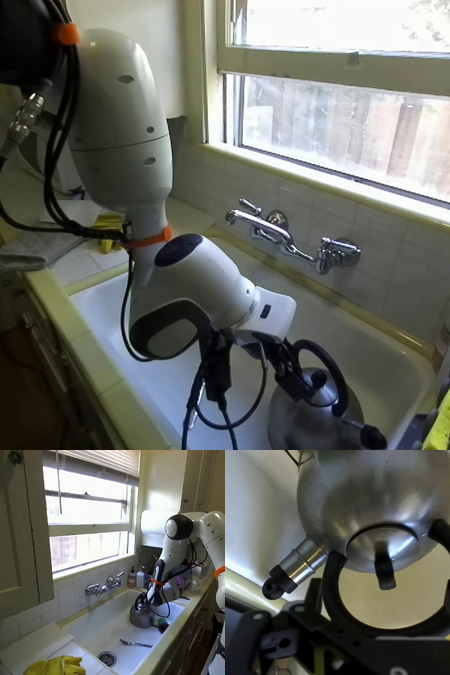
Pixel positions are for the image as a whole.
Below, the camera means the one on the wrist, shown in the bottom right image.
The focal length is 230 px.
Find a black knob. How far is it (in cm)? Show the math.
Position in the image: (384, 575)
Edge pixels: (380, 555), (389, 589)
Size in the image = sqrt((389 - 380)^2 + (589 - 555)^2) = 35 px
Physical size: about 3.4 cm
Depth = focal length * physical size / size in the image = 230 * 3.4 / 35 = 22.3 cm
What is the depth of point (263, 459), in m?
0.30
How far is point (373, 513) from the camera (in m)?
0.21
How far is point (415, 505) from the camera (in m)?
0.21
